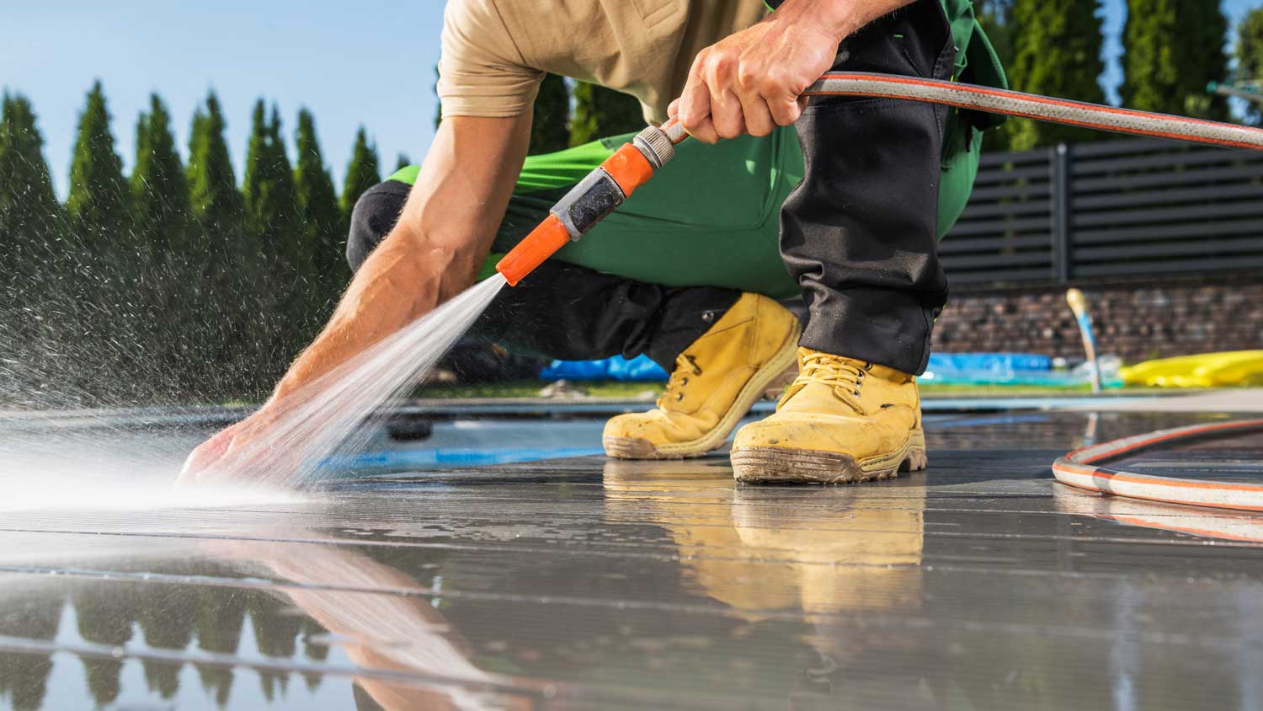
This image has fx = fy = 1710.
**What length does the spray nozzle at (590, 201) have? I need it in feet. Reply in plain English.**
Measured end to end, the spray nozzle at (590, 201) is approximately 0.7 ft.

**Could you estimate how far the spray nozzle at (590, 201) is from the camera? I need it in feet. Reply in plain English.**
In camera coordinates, the spray nozzle at (590, 201) has a depth of 5.3 ft.

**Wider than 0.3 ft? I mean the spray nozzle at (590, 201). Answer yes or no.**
No.

